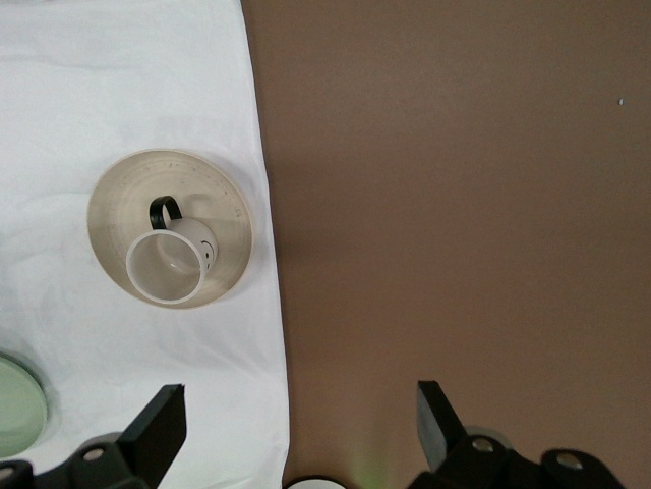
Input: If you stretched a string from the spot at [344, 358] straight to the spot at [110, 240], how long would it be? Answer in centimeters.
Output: 38.7
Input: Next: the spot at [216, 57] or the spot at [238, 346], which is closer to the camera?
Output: spot at [216, 57]
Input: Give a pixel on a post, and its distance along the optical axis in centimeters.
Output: not in view
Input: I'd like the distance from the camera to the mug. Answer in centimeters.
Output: 55.8
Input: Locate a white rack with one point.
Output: not in the image
